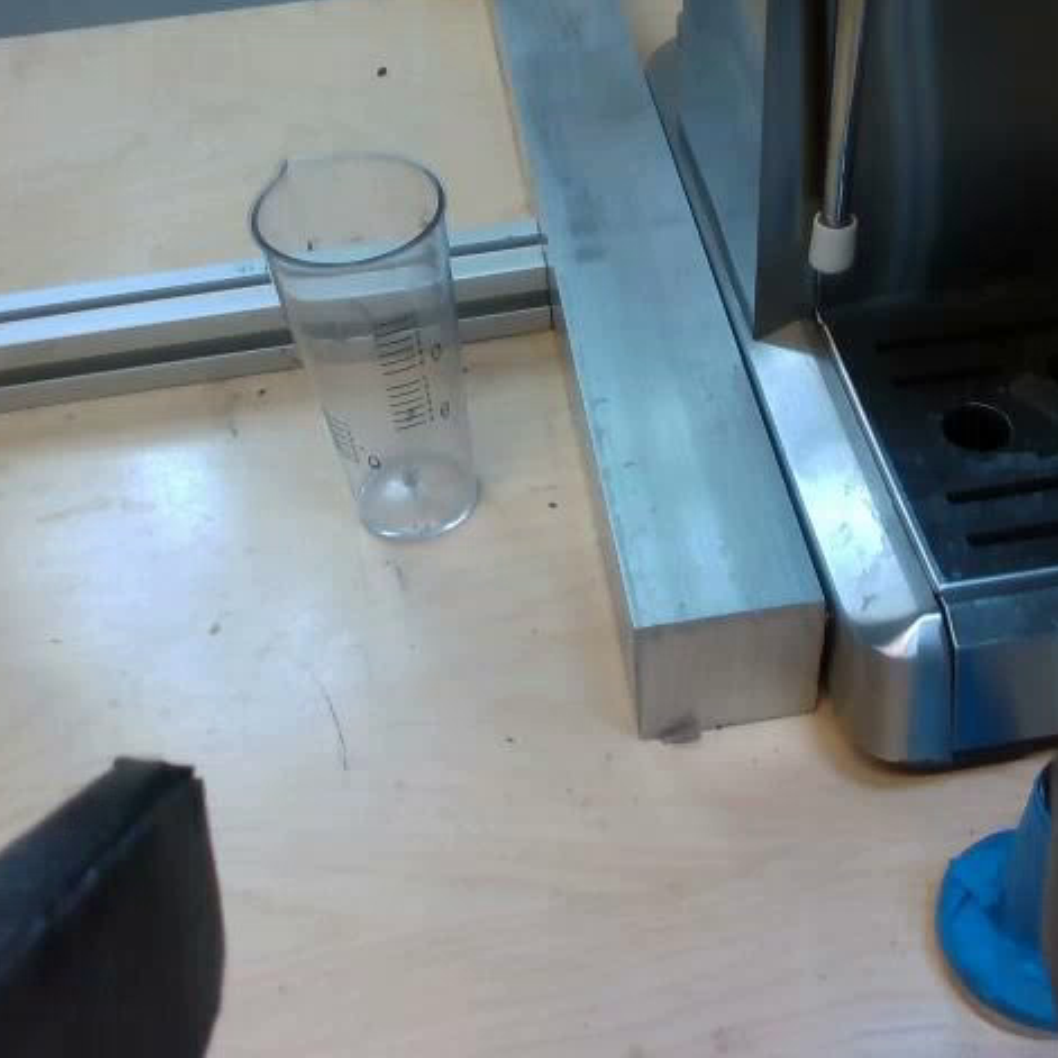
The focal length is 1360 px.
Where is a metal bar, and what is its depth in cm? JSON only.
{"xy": [641, 385], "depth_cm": 40.7}
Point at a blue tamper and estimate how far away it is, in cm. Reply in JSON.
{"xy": [996, 917], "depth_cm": 32.1}
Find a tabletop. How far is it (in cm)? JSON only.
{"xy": [88, 652], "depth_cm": 41.7}
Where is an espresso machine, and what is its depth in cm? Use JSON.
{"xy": [1034, 160], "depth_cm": 38.8}
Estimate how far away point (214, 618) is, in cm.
42.2
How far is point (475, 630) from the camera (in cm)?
41.3
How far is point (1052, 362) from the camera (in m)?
0.396
